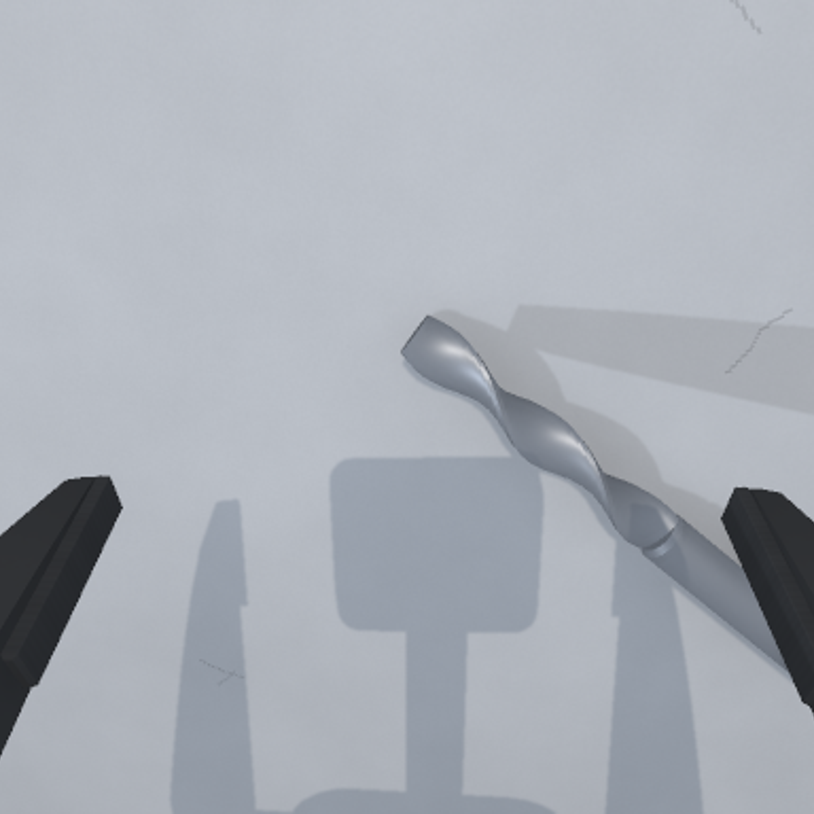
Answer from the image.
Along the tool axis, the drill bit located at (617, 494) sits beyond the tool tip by 3.5 centimetres.
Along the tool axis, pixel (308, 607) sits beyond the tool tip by 3.5 centimetres.
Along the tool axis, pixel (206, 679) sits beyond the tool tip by 2.8 centimetres.
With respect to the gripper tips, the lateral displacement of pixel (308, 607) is 2.9 centimetres left.
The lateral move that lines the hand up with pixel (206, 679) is 5.9 centimetres left.
